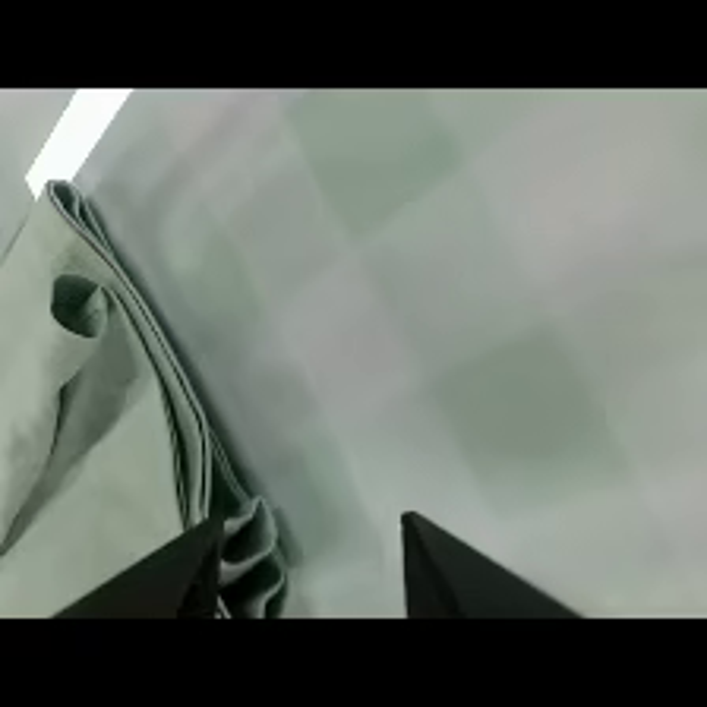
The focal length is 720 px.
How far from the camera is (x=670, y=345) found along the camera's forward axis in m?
0.16

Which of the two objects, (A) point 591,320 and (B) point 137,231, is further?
(B) point 137,231

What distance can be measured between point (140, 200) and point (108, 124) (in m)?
0.03

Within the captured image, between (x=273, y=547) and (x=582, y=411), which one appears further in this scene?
(x=273, y=547)

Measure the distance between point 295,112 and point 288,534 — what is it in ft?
0.48

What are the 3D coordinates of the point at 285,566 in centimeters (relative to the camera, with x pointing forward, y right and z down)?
(27.1, -0.8, 6.5)

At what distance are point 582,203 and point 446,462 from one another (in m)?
0.08

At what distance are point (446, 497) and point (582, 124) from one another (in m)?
0.11

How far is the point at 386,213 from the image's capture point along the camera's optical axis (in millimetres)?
199

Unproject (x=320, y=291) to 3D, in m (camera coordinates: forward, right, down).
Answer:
(0.222, 0.004, -0.031)

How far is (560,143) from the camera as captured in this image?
0.17 m

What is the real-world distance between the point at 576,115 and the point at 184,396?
0.16 m

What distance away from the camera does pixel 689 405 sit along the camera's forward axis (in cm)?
16.5

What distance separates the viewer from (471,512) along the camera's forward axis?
0.21 metres

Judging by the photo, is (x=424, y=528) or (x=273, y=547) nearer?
(x=424, y=528)

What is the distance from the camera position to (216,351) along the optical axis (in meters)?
0.26

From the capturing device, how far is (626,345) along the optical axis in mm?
170

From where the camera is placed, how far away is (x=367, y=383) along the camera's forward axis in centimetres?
22.1

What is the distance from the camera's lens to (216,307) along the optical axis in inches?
9.95

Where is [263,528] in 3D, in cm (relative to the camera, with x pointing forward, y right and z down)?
(26.5, -1.6, 5.0)

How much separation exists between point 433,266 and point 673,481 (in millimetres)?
80
